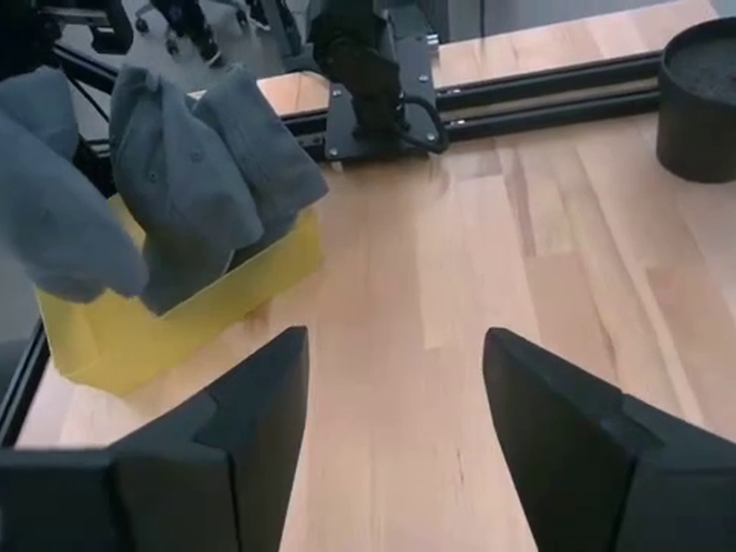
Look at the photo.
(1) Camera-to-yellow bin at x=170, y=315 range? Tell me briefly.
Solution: 0.416 meters.
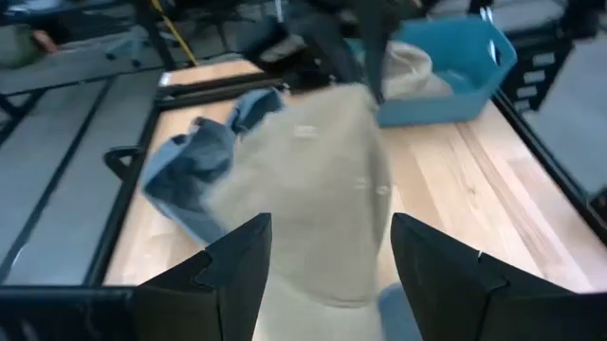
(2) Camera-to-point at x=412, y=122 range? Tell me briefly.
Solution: 0.581 meters.
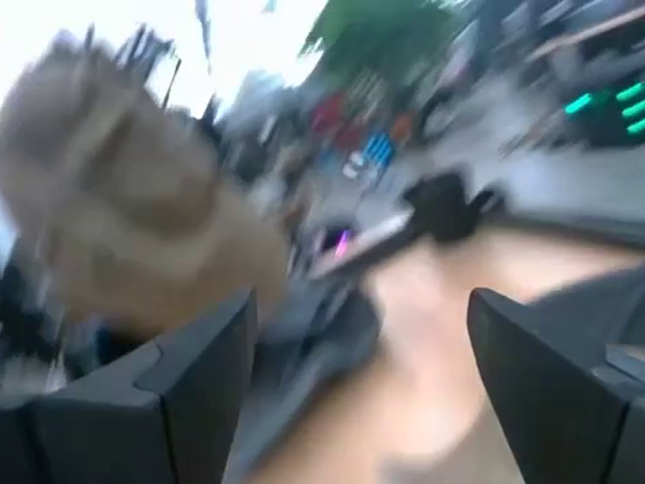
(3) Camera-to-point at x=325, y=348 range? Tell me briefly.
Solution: 0.474 meters.
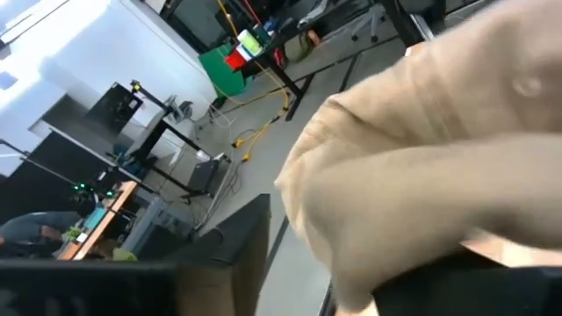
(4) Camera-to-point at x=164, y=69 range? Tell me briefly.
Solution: 4.159 meters.
